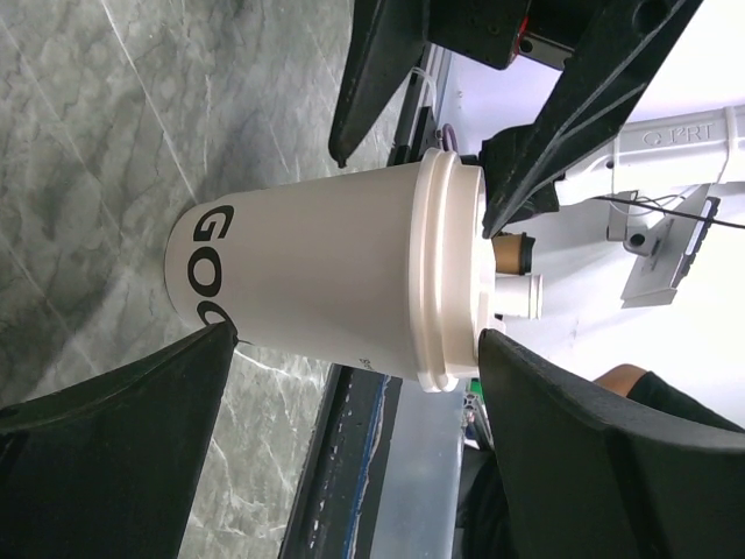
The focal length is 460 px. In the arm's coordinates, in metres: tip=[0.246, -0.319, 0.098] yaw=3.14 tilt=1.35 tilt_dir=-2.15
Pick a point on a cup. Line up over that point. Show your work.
Cup: at (326, 280)
Spot straight below the gripper: (352, 336)
Error right in the image ≈ -0.005 m
Error up in the image ≈ 0.018 m
Image right, in the arm's axes = (cos(yaw), sin(yaw)) = (cos(3.14), sin(3.14)) = (-1.000, 0.002)
Image up, in the arm's axes = (-sin(yaw), cos(yaw)) = (-0.002, -1.000)
Move = error right * image right + error up * image up = -0.005 * (-1.000, 0.002) + 0.018 * (-0.002, -1.000) = (0.005, -0.018) m
New position = tip + move = (0.246, -0.319) + (0.005, -0.018) = (0.251, -0.337) m
Length of the move = sqrt(0.005^2 + (-0.018)^2) = 0.019 m
Lined up to begin with (within 0.02 m)? 0.019 < 0.02, so yes
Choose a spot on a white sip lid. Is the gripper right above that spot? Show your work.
White sip lid: at (448, 269)
Spot straight below the gripper: (352, 336)
Error right in the image ≈ -0.004 m
Error up in the image ≈ 0.020 m
Image right, in the arm's axes = (cos(yaw), sin(yaw)) = (cos(3.14), sin(3.14)) = (-1.000, 0.002)
Image up, in the arm's axes = (-sin(yaw), cos(yaw)) = (-0.002, -1.000)
Move = error right * image right + error up * image up = -0.004 * (-1.000, 0.002) + 0.020 * (-0.002, -1.000) = (0.004, -0.020) m
New position = tip + move = (0.246, -0.319) + (0.004, -0.020) = (0.250, -0.339) m
Length of the move = sqrt(0.004^2 + (-0.020)^2) = 0.02040 m
Lined up (within 0.02 m)? 0.02040 >= 0.02, so no
